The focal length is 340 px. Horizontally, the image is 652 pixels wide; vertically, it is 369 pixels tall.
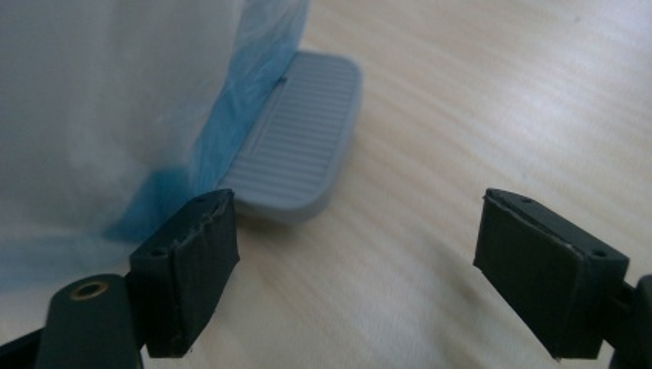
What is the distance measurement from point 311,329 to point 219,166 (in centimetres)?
6.0

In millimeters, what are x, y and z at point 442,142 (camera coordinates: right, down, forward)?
(51, -18, 146)

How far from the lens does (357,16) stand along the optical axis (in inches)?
7.63

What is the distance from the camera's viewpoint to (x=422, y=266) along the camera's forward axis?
119mm

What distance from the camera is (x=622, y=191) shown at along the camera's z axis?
132mm

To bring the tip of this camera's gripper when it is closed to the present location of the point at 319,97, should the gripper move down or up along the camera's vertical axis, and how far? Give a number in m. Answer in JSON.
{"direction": "up", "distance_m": 0.042}

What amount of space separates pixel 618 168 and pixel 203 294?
165 millimetres

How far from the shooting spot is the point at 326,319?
0.364 feet

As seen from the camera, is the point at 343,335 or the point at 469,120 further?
the point at 469,120

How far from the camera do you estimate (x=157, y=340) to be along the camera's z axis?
0.216 ft

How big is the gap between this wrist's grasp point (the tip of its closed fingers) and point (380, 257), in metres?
0.03

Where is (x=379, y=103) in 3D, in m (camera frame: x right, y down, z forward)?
(0.025, -0.038, 0.158)

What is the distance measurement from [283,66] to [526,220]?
0.345ft

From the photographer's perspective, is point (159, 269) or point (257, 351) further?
point (257, 351)

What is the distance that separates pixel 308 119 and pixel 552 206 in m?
0.10

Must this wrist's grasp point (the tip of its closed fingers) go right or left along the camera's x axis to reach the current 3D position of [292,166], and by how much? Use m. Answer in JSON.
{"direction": "left", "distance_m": 0.019}

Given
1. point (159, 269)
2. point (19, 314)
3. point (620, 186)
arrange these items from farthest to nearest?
point (620, 186) → point (19, 314) → point (159, 269)

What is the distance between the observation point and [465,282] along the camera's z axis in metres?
0.12

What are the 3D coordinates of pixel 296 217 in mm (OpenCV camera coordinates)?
(-11, 12, 120)

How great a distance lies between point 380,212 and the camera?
0.426 feet

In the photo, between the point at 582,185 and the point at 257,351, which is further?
the point at 582,185

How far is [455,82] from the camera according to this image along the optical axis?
16.5 cm

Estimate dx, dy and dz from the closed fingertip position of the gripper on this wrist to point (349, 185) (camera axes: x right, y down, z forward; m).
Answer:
(0.001, -0.006, 0.024)

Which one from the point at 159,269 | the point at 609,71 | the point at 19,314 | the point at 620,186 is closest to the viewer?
the point at 159,269

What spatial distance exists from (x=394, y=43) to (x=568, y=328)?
15.6 centimetres

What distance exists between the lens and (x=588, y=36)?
18.1 cm

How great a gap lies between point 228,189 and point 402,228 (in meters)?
0.07
